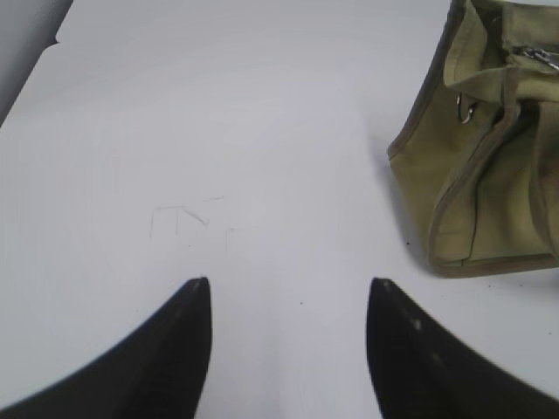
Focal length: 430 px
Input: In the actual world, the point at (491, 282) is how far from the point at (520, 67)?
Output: Approx. 20.5 centimetres.
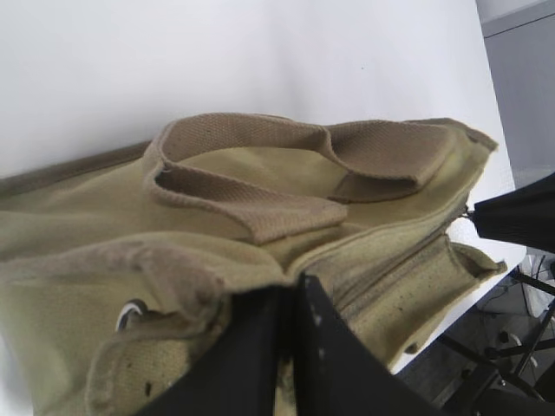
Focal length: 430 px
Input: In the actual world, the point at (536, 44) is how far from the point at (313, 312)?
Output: Approx. 88.1 centimetres.
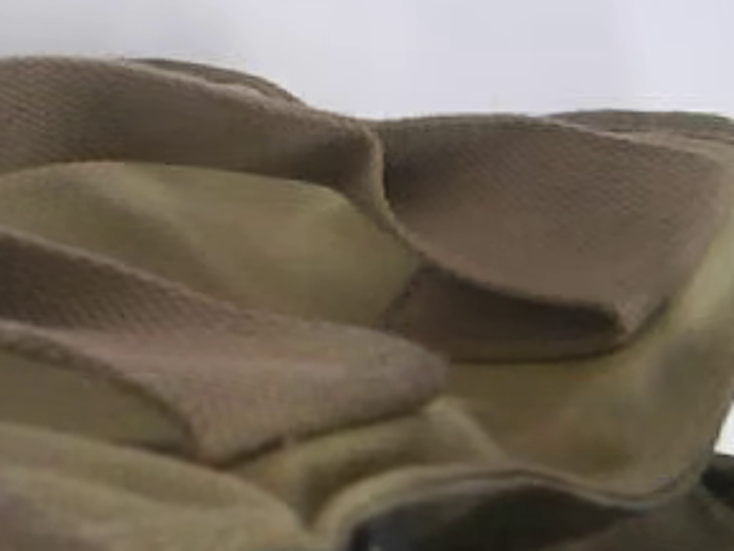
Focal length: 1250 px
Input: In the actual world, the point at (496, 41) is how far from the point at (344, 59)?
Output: Approx. 8.5 centimetres.
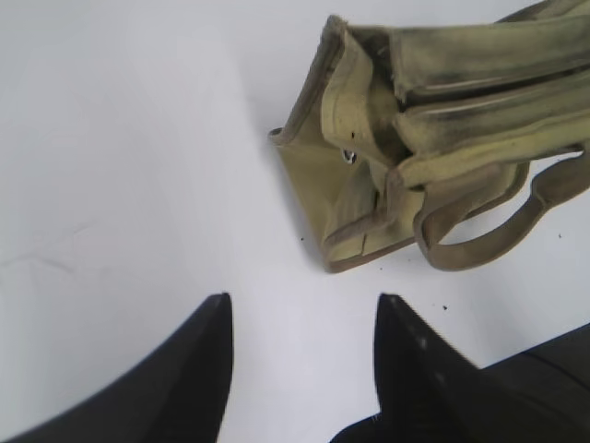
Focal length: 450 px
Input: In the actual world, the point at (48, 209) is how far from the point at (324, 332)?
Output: Approx. 26.3 centimetres.
